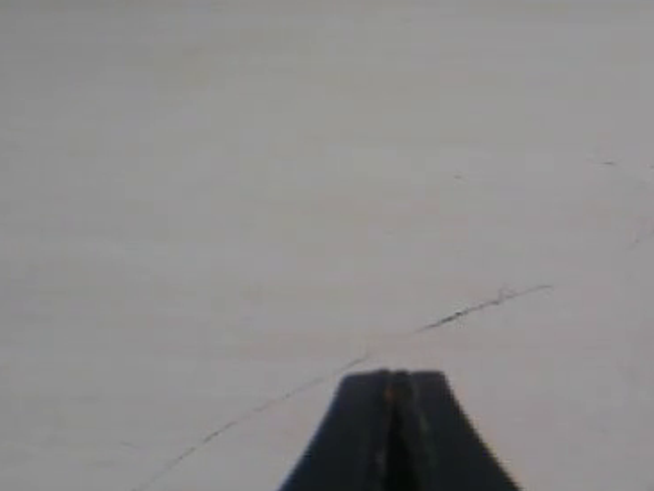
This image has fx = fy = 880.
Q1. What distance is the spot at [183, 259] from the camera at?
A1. Approximately 42 cm.

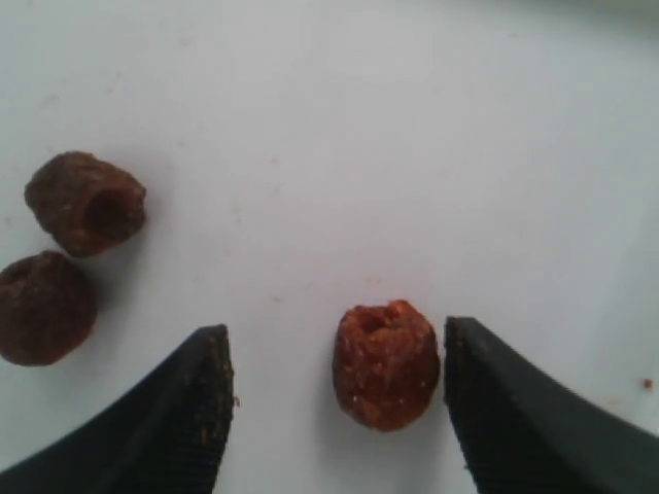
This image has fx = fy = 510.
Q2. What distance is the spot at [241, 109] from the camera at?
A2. Approximately 13 cm.

